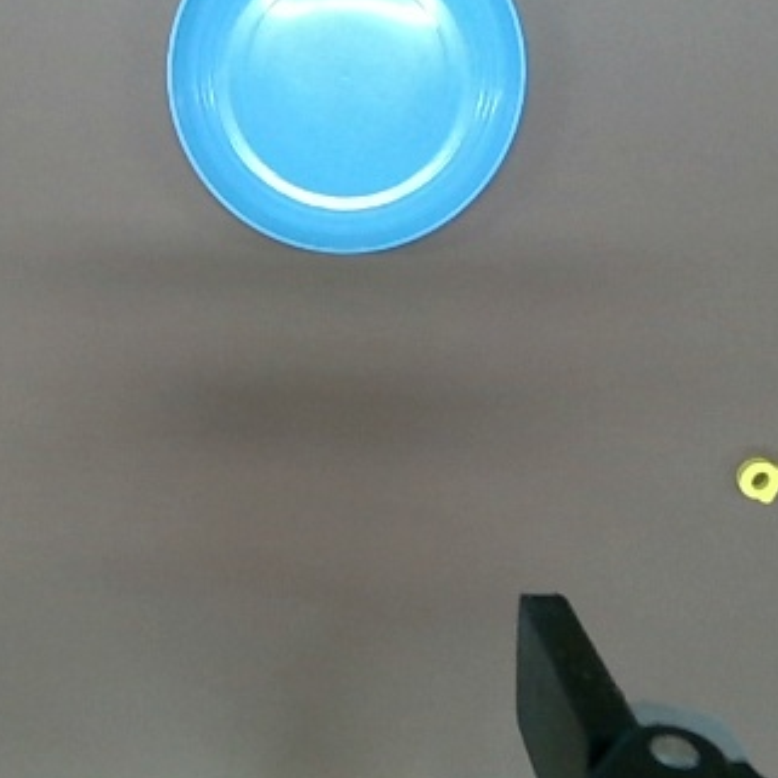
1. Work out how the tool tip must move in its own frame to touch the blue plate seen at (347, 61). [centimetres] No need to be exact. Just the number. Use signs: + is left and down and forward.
-4, -14, 39
